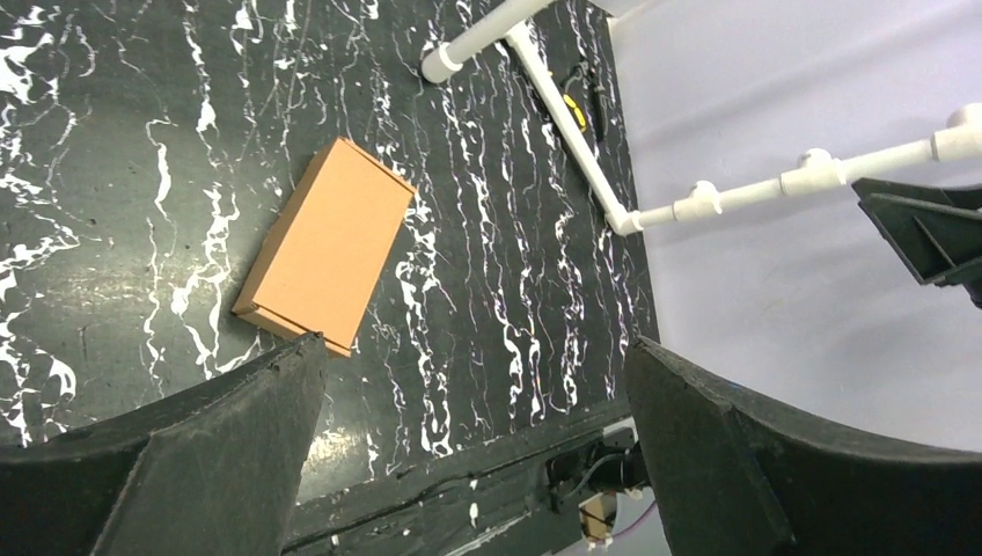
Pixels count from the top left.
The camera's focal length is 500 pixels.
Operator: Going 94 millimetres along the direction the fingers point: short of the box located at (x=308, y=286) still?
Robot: Yes.
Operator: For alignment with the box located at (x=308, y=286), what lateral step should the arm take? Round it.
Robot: 14 centimetres to the left.
